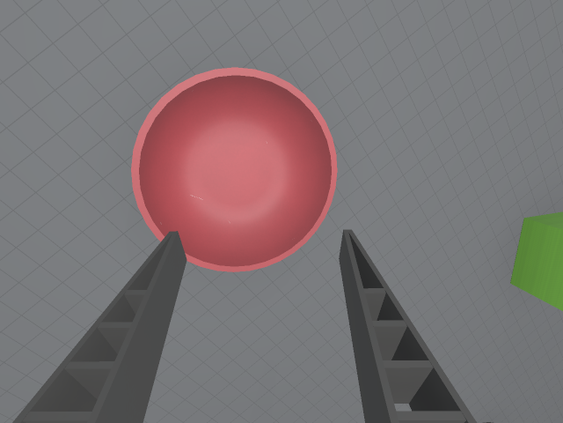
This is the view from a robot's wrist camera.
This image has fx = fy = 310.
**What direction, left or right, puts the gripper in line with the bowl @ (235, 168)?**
left

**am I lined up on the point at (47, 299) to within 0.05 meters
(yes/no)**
no

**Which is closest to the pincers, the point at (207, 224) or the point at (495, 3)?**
the point at (207, 224)

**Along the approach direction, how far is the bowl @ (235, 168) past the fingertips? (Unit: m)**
0.051 meters

